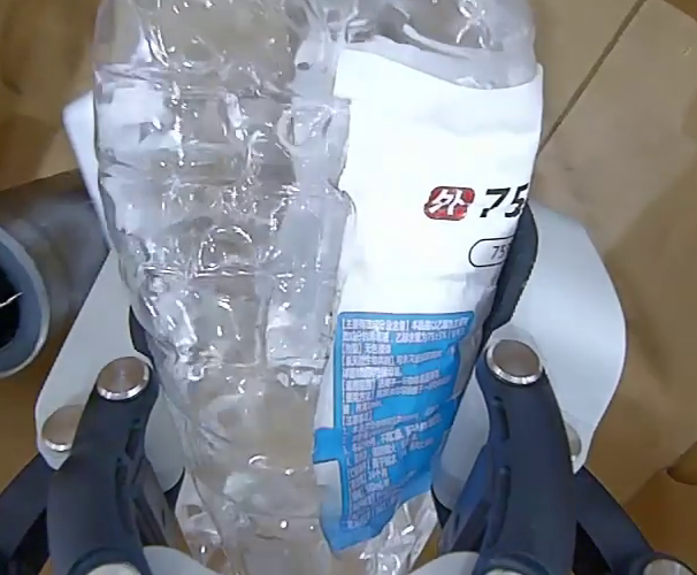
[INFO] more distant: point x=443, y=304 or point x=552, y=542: Point x=443, y=304.
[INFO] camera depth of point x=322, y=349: 89 mm.
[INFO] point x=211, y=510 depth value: 105 mm.
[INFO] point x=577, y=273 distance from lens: 97 mm.
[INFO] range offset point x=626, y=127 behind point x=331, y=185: 102 mm.
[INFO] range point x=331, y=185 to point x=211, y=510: 65 mm.
